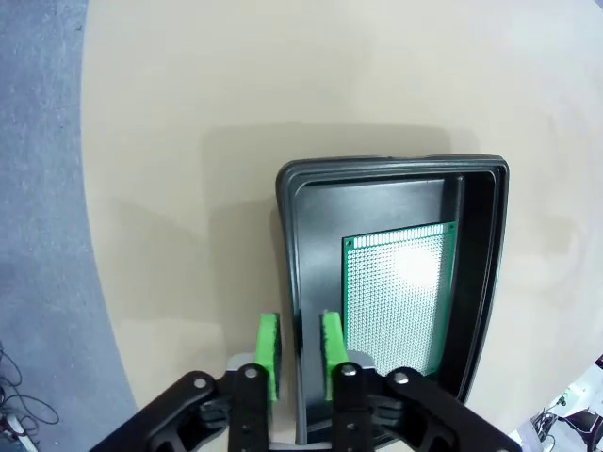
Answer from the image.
Measured point to point, the ESD tray near (x=476, y=282) and the surface at (x=204, y=354) are 169 mm apart.
The ESD tray near (x=476, y=282) lies at roughly 194 mm from the camera.
The surface at (x=204, y=354) lies at roughly 172 mm from the camera.
